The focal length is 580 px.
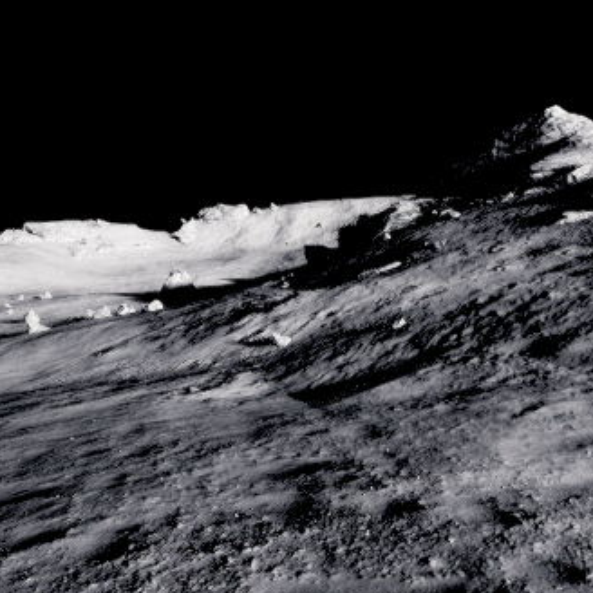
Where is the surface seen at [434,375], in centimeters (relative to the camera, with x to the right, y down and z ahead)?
(336, 209, 1525)

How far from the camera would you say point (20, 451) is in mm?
10552

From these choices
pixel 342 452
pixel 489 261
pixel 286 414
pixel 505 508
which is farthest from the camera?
pixel 489 261

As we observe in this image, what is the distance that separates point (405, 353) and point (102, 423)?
999cm

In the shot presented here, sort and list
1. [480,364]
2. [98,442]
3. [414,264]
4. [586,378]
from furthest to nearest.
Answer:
1. [414,264]
2. [480,364]
3. [586,378]
4. [98,442]

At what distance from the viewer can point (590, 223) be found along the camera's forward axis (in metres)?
38.1

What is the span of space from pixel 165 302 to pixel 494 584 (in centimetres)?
7262

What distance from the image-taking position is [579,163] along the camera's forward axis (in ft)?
178

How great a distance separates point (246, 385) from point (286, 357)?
425 centimetres

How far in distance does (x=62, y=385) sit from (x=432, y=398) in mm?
14681

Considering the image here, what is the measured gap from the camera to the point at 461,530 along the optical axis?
6.02 m

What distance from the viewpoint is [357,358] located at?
761 inches

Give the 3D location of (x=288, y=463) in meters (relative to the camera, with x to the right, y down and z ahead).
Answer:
(-0.15, 2.58, 8.69)

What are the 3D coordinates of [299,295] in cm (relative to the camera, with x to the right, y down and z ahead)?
(-5, 14, 3258)

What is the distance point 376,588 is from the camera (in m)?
4.79

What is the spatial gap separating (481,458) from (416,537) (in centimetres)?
303

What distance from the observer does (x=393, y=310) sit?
25106 millimetres

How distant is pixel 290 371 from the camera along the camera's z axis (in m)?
19.8

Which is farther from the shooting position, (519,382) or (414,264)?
(414,264)

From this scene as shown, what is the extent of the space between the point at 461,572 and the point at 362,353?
14.8 meters

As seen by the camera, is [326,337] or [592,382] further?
[326,337]

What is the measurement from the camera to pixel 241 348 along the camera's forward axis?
80.0 ft

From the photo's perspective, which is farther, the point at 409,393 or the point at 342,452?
the point at 409,393
